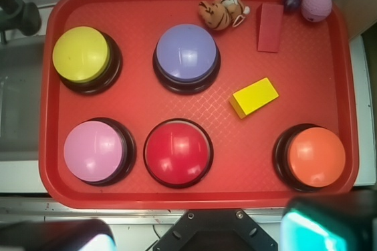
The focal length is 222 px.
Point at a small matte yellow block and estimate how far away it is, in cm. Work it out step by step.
Pixel: (254, 96)
Opposite edges: (246, 86), (259, 108)
Span in the image = √((259 − 246)² + (108 − 86)²) = 26 px
Actual span ≈ 3.1 cm
Distance from the camera = focal length × actual span ÷ span in the image = 222 × 3.1 ÷ 26 = 26.5 cm
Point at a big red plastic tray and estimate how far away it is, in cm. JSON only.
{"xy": [196, 189], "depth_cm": 28.2}
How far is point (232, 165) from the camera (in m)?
0.28
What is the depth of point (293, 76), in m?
0.29
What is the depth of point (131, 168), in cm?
27.8
